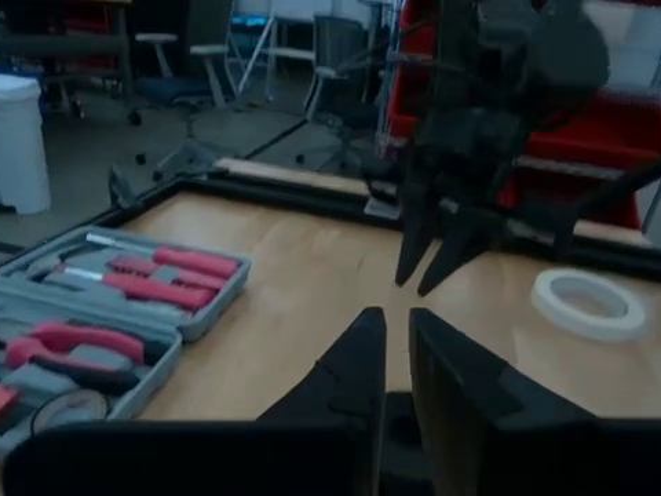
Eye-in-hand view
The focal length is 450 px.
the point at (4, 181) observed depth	231 centimetres.
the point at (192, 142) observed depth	341 centimetres.
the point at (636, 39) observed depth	198 centimetres.
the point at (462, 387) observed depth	7 centimetres.
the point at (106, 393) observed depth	32 centimetres.
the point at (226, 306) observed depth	45 centimetres.
